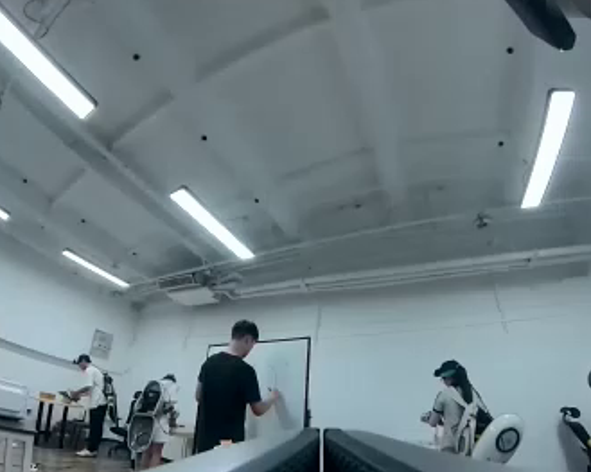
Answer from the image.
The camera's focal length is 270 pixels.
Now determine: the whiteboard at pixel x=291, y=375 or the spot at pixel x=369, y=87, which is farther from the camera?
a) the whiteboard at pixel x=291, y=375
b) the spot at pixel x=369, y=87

b

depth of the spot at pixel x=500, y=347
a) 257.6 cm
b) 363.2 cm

a

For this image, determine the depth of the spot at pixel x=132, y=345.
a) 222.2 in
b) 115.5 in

a

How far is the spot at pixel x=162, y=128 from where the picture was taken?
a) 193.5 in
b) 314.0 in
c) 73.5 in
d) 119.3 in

d

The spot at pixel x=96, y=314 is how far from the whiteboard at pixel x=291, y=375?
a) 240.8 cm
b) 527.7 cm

b

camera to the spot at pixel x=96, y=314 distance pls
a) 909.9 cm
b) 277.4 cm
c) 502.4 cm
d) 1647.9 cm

c

